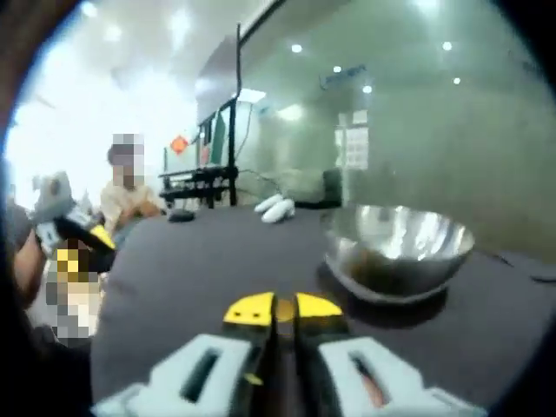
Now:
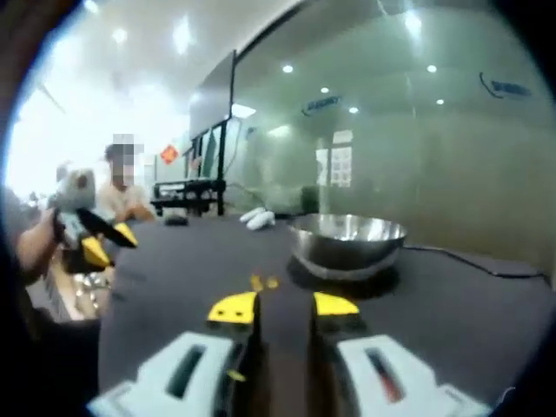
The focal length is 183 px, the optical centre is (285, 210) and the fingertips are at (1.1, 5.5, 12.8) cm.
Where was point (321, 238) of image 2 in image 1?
[369, 252]
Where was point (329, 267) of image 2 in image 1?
[378, 291]
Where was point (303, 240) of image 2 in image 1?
[343, 251]
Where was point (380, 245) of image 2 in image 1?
[443, 264]
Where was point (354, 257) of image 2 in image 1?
[411, 280]
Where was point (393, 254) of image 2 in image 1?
[457, 272]
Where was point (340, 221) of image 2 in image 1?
[385, 216]
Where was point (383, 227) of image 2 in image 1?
[438, 224]
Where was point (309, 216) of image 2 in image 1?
[348, 212]
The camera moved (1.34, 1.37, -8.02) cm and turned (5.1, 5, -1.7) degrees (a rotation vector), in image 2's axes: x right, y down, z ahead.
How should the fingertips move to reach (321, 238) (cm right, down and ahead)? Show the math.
Match in image 1: (369, 252)
Lens distortion: too large to triangulate
Depth by eye: about 20.9 cm
Right of the camera = (x - centre x) * depth / focal length = (321 - 285) * 20.9 / 183 = 4.1 cm
Down from the camera = (y - centre y) * depth / focal length = (238 - 210) * 20.9 / 183 = 3.2 cm
Offset = (right, down, depth) - fingertips = (4.1, 3.2, 20.9) - (1.1, 5.5, 12.8) = (3.0, -2.3, 8.1) cm
Would closing now pinch that exact spot? no
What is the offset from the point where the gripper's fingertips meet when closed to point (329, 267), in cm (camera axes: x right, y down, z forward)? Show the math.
Match in image 1: (378, 291)
Lens distortion: too large to triangulate
Depth by eye: about 21.9 cm
Right of the camera: about 5.5 cm
Down from the camera: about 7.2 cm
Offset = (right, down, depth) - fingertips = (5.5, 7.2, 21.9) - (1.1, 5.5, 12.8) = (4.4, 1.7, 9.1) cm
Would closing now pinch that exact spot? no
